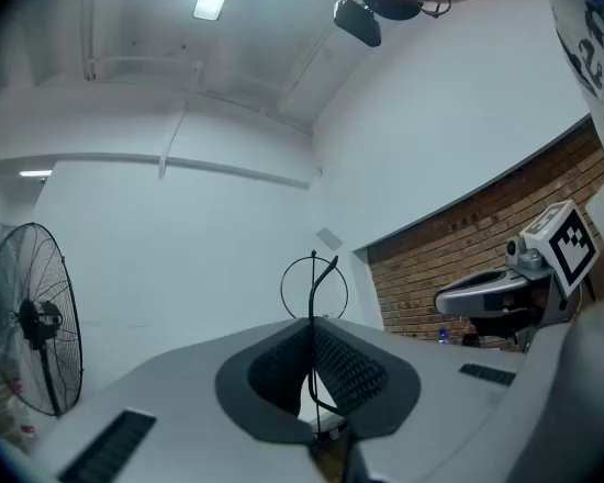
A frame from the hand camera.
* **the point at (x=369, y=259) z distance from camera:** 1.464 meters.
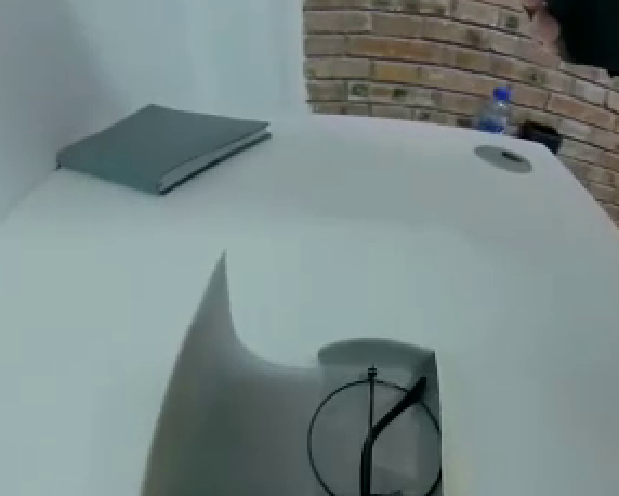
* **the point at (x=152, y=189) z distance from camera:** 0.297 meters.
